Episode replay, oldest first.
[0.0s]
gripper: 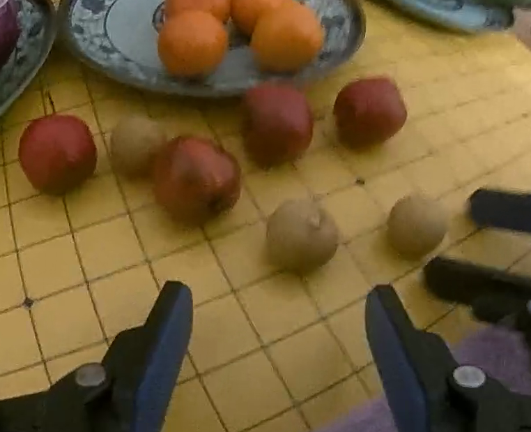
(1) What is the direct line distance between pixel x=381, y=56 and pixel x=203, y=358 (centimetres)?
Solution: The segment joining pixel x=381, y=56 and pixel x=203, y=358 has a length of 19.7 centimeters.
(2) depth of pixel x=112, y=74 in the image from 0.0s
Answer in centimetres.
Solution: Pixel x=112, y=74 in the image from 0.0s has a depth from the camera of 17.1 centimeters.
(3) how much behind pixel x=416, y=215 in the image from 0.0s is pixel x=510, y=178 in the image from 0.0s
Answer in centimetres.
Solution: Pixel x=510, y=178 in the image from 0.0s is more remote from the camera than pixel x=416, y=215 in the image from 0.0s by 4.3 centimeters.
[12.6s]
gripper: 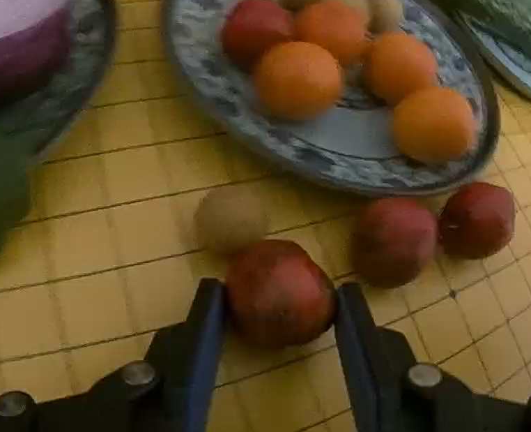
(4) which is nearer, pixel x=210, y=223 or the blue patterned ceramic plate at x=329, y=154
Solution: Looking at pixel x=210, y=223 and the blue patterned ceramic plate at x=329, y=154, the camera sits closer to pixel x=210, y=223.
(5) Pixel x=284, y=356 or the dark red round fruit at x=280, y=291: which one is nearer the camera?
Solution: Comparing how far pixel x=284, y=356 and the dark red round fruit at x=280, y=291 are from the camera, the nearer is the dark red round fruit at x=280, y=291.
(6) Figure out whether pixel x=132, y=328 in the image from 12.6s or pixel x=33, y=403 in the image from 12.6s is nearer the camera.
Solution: When pixel x=33, y=403 in the image from 12.6s and pixel x=132, y=328 in the image from 12.6s are compared by distance to the camera, the closer is pixel x=33, y=403 in the image from 12.6s.
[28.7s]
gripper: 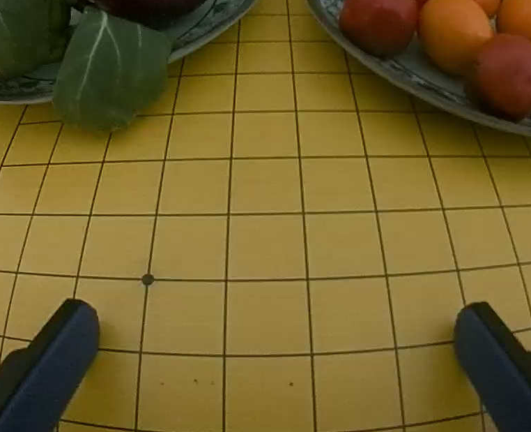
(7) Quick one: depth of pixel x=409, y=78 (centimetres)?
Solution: Pixel x=409, y=78 appears at a camera distance of 15.5 centimeters.
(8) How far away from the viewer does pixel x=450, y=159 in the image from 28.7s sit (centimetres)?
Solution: Looking through the camera, pixel x=450, y=159 in the image from 28.7s is about 14.5 centimeters away.
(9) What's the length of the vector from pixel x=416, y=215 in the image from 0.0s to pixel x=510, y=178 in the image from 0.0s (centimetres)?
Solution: Taking depth into account, pixel x=416, y=215 in the image from 0.0s and pixel x=510, y=178 in the image from 0.0s are 8.6 centimeters apart.
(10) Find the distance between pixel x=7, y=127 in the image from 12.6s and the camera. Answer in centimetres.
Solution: From where the picture was taken, pixel x=7, y=127 in the image from 12.6s is about 12.6 centimeters away.
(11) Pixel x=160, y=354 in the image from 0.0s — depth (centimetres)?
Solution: Pixel x=160, y=354 in the image from 0.0s is at a depth of 9.0 centimeters.
